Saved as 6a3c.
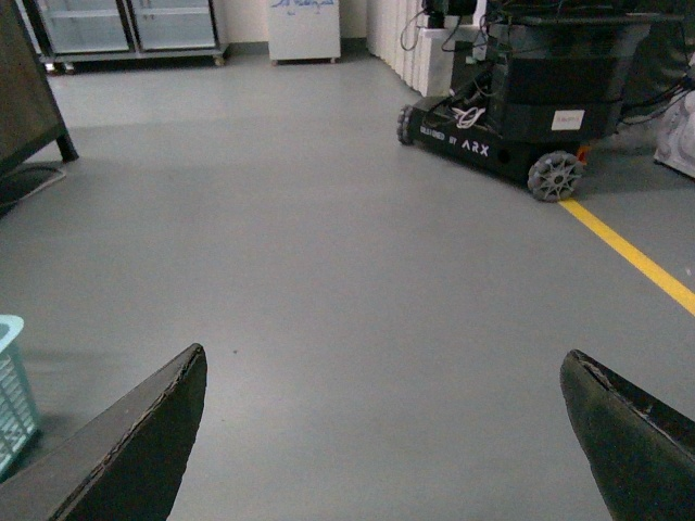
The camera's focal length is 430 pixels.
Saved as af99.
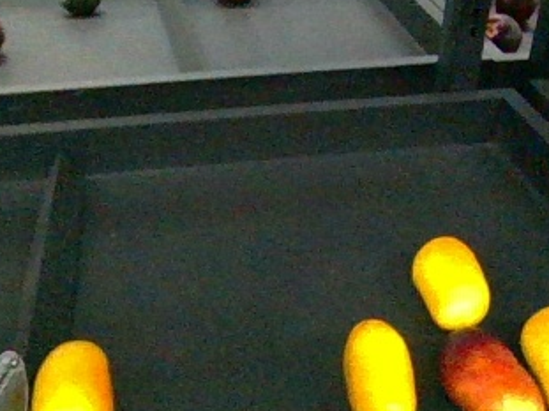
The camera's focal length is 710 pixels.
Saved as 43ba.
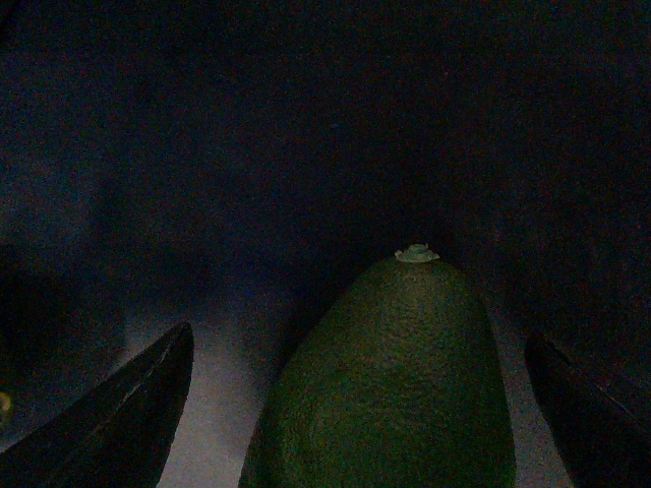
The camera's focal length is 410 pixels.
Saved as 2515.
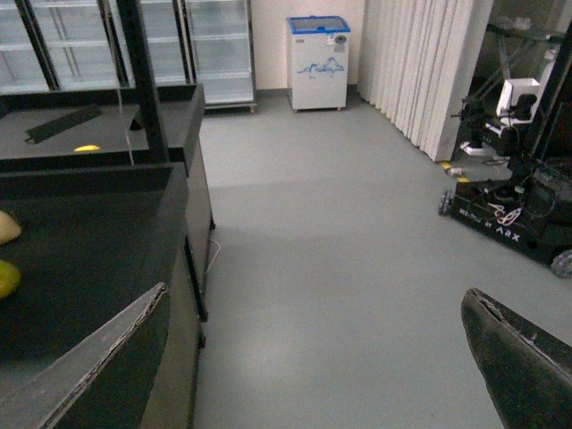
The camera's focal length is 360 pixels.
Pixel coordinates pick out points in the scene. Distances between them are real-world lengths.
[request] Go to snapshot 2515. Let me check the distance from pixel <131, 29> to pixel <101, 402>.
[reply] 0.956 m.
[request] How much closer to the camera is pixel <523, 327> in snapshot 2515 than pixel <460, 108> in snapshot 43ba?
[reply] 0.041 m.
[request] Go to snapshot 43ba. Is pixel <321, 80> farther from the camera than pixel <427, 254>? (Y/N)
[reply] Y.
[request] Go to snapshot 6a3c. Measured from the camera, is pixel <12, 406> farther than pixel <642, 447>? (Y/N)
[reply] Y.
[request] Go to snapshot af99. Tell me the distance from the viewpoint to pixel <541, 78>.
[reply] 1.018 m.
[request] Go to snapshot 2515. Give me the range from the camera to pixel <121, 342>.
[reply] 0.075 m.
